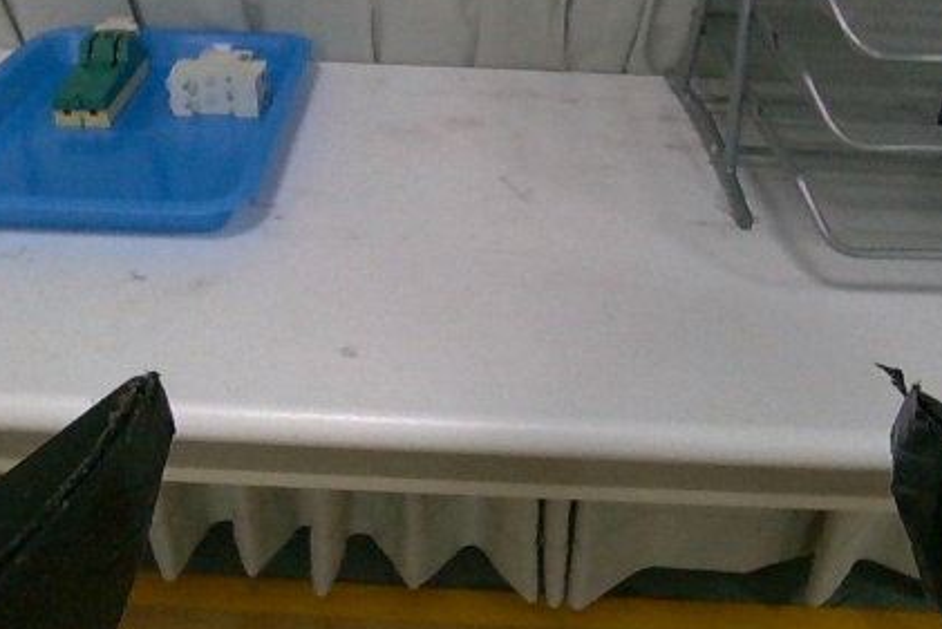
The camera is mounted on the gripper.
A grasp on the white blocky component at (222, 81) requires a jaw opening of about 0.057 metres.
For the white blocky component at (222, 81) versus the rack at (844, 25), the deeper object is the white blocky component.
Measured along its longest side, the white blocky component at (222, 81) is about 0.081 metres.
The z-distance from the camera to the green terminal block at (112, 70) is 0.749 metres.
